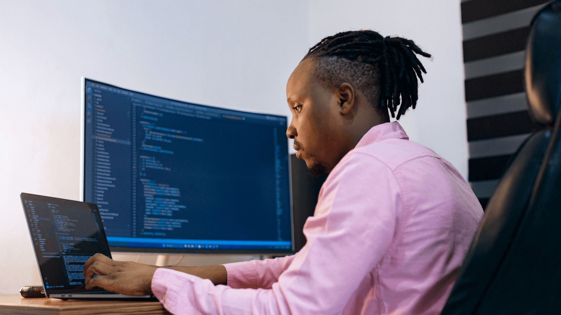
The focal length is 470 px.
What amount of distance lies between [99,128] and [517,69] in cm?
150

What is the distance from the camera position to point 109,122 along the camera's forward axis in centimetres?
125

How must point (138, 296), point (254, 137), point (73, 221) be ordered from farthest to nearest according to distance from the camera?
point (254, 137) → point (73, 221) → point (138, 296)

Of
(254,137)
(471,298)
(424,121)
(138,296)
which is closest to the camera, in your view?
(471,298)

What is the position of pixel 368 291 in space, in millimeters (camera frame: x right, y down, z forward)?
(142, 215, 755)

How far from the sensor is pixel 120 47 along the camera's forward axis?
5.03 feet

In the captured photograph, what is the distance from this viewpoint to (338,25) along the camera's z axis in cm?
221

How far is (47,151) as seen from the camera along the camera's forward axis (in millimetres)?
1313

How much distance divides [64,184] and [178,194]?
1.05 feet

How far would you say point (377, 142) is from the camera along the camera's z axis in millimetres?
855

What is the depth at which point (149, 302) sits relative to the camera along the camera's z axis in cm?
76

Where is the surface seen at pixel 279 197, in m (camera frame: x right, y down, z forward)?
(0.00, 0.14, 1.61)

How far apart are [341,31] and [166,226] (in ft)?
4.33

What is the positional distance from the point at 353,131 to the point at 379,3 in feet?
4.44

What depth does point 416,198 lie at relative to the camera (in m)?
0.71

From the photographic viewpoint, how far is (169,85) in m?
1.67

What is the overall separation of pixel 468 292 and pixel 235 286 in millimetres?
597

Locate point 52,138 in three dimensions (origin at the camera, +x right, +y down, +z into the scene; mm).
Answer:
(-644, -55, 1331)

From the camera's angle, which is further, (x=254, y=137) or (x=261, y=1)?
(x=261, y=1)

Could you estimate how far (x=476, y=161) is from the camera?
1796 mm

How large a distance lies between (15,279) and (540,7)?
1.94 m

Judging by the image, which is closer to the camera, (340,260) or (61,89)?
(340,260)

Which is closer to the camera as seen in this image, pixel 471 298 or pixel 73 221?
pixel 471 298
